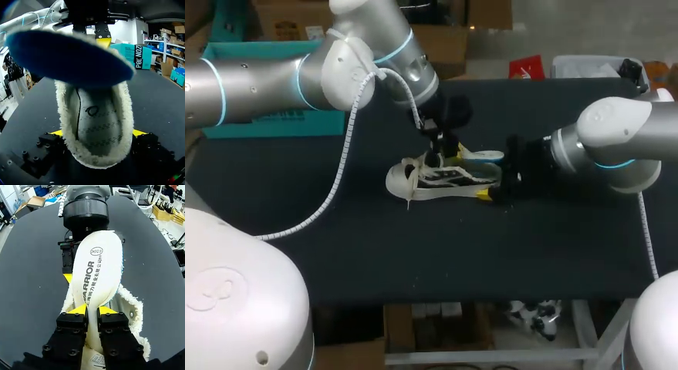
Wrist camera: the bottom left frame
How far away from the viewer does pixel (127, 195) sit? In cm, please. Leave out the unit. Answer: 120.8
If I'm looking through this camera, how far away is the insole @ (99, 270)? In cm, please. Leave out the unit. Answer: 8.9
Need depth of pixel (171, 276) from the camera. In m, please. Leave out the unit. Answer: 0.200
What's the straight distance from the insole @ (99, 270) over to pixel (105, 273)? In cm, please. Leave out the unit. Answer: 0.7
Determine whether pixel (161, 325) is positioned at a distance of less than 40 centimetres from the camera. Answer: yes
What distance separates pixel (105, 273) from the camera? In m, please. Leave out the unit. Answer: 0.087
